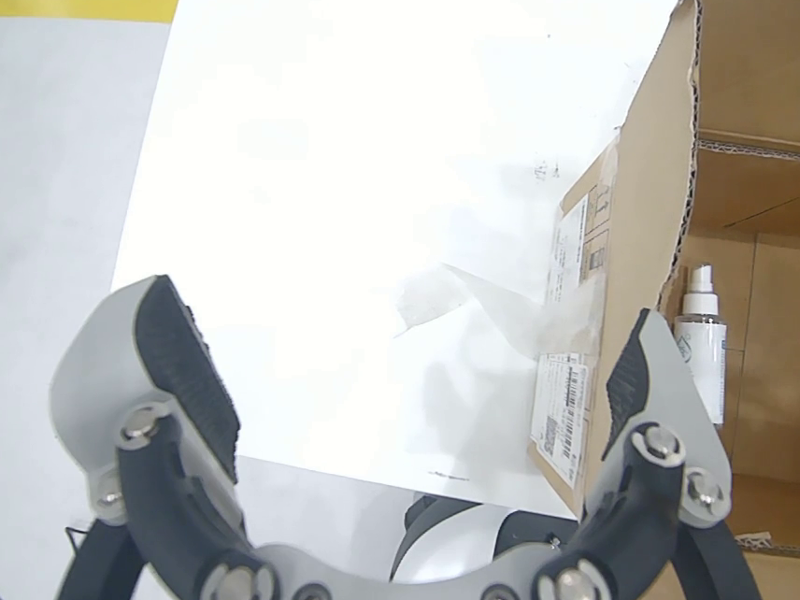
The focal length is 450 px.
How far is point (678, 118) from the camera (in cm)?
15.8
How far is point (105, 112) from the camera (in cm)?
112.6
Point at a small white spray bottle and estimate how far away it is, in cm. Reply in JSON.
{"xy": [703, 337], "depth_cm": 36.4}
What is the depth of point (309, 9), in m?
0.451
